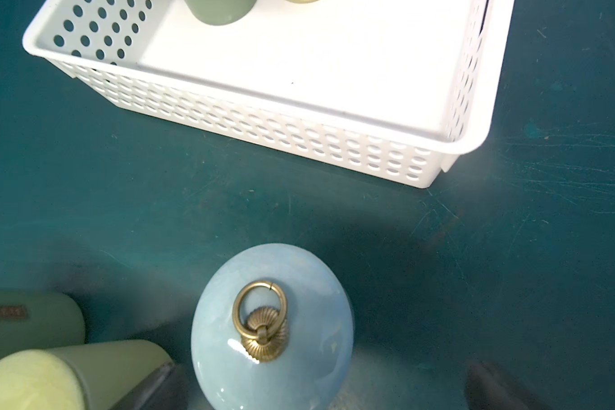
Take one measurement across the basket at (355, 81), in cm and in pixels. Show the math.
Physical size ≈ 32.4 cm
Opposite edges: (65, 72), (499, 72)
Size in the image = 499 − 65 = 434 px
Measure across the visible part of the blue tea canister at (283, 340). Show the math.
Physical size ≈ 8.1 cm
Opposite edges: (192, 326), (351, 351)
Size in the image = √((351 − 192)² + (351 − 326)²) = 161 px
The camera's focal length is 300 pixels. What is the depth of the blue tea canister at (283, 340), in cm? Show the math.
Depth = focal length × physical size / size in the image = 300 × 8.1 / 161 = 15.1 cm
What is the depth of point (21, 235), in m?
0.279
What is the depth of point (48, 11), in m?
0.237
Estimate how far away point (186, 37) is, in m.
0.325
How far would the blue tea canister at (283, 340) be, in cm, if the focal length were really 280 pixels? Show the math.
Depth = focal length × physical size / size in the image = 280 × 8.1 / 161 = 14.1 cm
